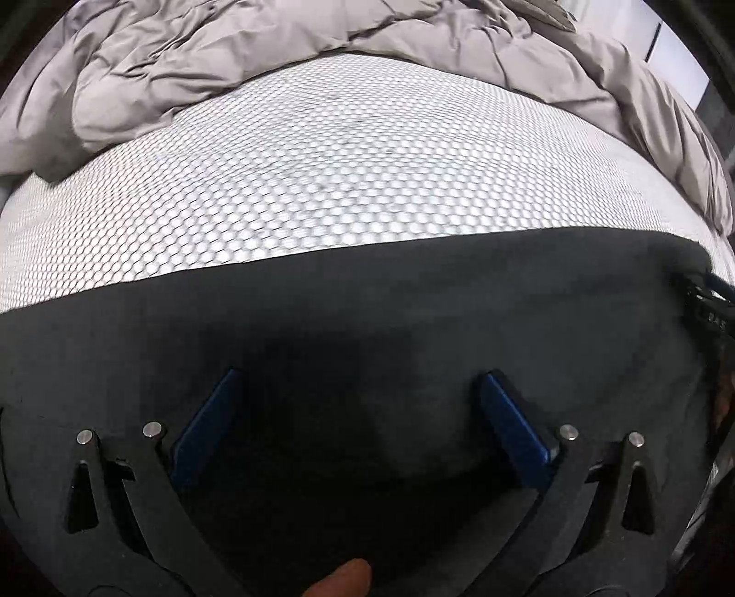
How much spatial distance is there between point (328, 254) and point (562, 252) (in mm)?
157

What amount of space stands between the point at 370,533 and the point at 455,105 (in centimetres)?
36.9

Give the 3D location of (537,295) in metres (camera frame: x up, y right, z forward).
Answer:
(-0.002, 0.103, 0.143)

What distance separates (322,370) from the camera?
122mm

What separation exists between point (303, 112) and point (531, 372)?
0.888ft

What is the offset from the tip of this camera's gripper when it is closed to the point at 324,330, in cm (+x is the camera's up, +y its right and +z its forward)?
(1.7, -1.7, 0.0)

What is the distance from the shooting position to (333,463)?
0.337 feet

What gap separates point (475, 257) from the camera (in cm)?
15.2

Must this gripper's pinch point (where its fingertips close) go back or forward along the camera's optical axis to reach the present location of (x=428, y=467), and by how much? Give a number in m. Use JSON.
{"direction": "back", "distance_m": 0.030}

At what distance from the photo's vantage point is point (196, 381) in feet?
0.368

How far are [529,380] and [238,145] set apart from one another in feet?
0.852

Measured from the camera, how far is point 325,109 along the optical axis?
0.750ft

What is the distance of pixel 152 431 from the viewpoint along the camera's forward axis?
62 mm

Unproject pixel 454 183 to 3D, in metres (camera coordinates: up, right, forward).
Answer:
(0.078, 0.067, 0.186)

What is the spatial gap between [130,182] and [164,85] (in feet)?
0.457

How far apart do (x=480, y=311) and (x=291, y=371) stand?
0.097m

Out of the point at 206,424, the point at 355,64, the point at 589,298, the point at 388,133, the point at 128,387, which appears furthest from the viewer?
the point at 355,64

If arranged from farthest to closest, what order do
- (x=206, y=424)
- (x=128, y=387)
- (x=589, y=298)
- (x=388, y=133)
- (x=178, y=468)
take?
1. (x=388, y=133)
2. (x=589, y=298)
3. (x=128, y=387)
4. (x=206, y=424)
5. (x=178, y=468)

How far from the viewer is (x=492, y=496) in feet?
0.290

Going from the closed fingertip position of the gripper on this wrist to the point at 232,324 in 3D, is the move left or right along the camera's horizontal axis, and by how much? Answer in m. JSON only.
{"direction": "left", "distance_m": 0.063}

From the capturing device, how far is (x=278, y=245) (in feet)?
0.492

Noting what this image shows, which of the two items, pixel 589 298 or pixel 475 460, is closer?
pixel 475 460

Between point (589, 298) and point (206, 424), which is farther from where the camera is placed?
point (589, 298)

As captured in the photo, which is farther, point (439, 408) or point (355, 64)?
point (355, 64)

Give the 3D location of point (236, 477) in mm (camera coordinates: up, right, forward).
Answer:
(-80, -53, 95)

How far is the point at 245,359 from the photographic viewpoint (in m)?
0.121

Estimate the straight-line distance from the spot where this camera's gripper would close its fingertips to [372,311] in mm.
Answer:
27
